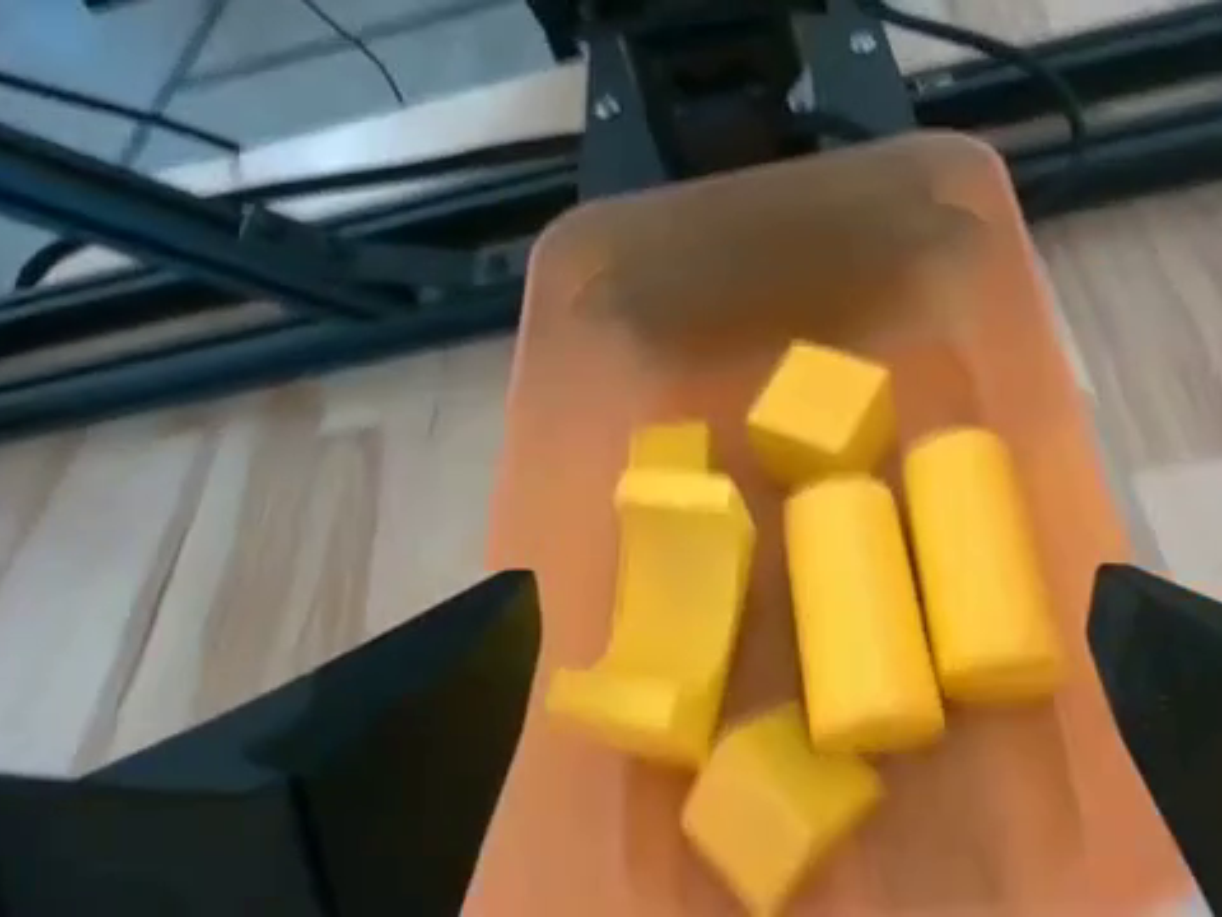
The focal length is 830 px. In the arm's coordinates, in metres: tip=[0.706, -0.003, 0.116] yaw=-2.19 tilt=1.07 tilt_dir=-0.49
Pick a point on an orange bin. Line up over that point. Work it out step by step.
Orange bin: at (525, 383)
Where the gripper would land: (882, 833)
Error right in the image ≈ -0.079 m
Error up in the image ≈ 0.104 m
Image right, in the arm's axes = (cos(yaw), sin(yaw)) = (cos(-2.19), sin(-2.19)) = (-0.580, -0.814)
Image up, in the arm's axes = (-sin(yaw), cos(yaw)) = (0.814, -0.580)
Move = error right × image right + error up × image up = -0.079 × (-0.580, -0.814) + 0.104 × (0.814, -0.580) = (0.130, 0.004) m
Goal = tip + move = (0.706, -0.003) + (0.130, 0.004) = (0.836, 0.001) m
Distance to move = √(0.130² + 0.004²) = 0.130 m
Already lined up (within 0.02 m)? 0.130 ≥ 0.02, so no
